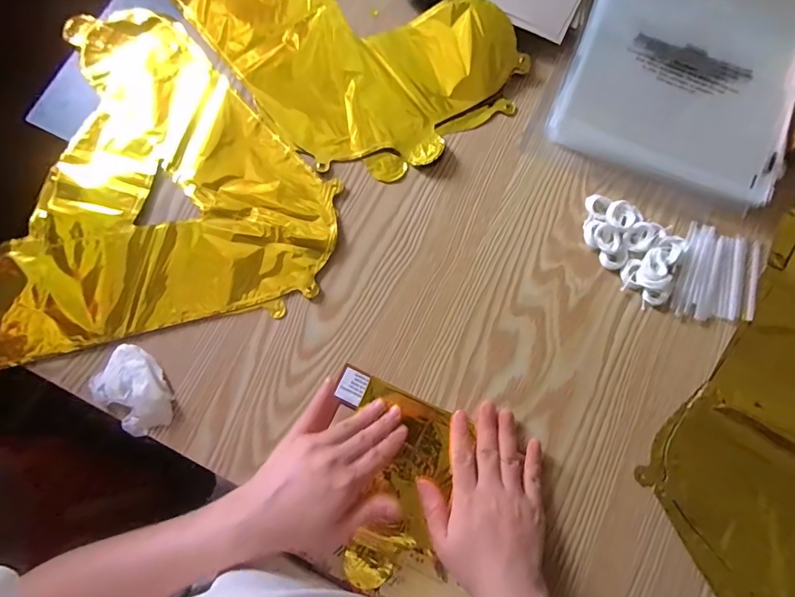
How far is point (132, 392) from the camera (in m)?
0.394
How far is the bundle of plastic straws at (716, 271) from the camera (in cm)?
42.7
